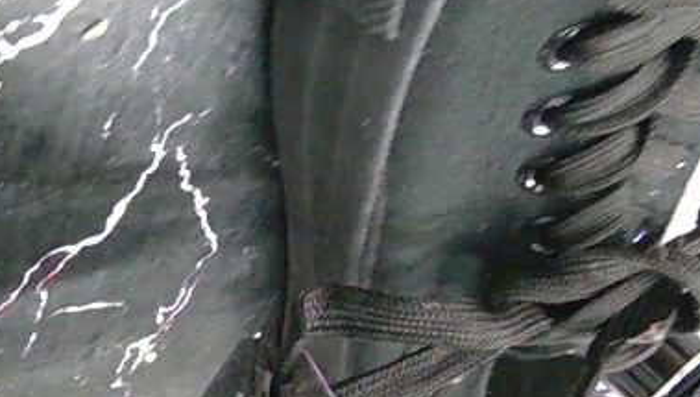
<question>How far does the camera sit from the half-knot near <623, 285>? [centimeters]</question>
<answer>16.5 centimeters.</answer>
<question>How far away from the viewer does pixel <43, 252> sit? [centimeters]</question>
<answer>13.2 centimeters.</answer>
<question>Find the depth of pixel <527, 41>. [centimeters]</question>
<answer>12.2 centimeters.</answer>
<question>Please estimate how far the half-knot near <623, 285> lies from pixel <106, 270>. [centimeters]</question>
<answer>10.3 centimeters.</answer>
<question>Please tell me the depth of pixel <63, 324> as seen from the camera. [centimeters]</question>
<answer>14.9 centimeters.</answer>
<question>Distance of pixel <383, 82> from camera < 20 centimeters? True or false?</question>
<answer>True.</answer>
